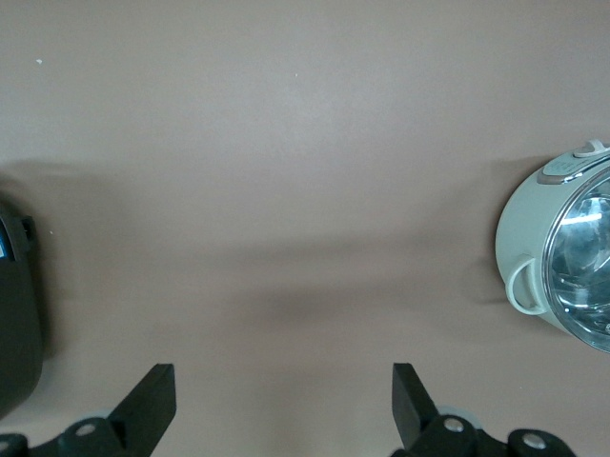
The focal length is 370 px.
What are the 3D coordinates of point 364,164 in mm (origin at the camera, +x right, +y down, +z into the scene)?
(81, -99, 532)

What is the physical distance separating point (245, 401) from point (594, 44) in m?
0.732

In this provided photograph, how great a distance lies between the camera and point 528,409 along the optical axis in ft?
1.971

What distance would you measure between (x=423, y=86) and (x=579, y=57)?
211 mm

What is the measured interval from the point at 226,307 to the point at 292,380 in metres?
0.162

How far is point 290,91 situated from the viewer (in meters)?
0.515

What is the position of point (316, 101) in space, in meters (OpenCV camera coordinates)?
(0.012, -0.184, 0.517)

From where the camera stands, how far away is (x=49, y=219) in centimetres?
55.6

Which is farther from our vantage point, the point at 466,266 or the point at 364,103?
the point at 466,266

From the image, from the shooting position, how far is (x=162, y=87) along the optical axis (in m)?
0.517

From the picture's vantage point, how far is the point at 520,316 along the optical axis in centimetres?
57.1

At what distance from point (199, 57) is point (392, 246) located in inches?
15.12

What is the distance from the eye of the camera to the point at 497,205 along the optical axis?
0.539 meters

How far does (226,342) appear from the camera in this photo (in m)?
0.589

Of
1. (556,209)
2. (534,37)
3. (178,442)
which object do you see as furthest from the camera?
(178,442)

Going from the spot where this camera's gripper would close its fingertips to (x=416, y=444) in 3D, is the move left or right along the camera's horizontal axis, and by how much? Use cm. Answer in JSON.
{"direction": "right", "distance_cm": 3.7}

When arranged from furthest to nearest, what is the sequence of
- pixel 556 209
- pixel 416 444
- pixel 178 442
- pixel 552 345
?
pixel 178 442 > pixel 552 345 > pixel 556 209 > pixel 416 444

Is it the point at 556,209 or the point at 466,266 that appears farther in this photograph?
the point at 466,266

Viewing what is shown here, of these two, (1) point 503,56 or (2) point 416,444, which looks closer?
(2) point 416,444

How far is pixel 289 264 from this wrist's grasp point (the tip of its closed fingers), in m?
0.398

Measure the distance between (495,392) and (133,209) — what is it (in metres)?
0.639

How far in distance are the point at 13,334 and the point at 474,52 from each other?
2.484 feet

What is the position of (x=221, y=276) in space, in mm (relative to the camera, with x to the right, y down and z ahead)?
(-133, 68, 568)

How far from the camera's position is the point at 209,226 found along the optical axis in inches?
21.78

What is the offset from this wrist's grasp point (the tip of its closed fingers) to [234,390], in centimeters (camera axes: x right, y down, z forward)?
(-11.0, 19.8, 44.0)

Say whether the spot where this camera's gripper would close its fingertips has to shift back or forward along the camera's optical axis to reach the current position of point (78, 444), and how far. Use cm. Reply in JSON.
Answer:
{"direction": "back", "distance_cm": 6.7}

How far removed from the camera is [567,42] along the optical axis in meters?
0.495
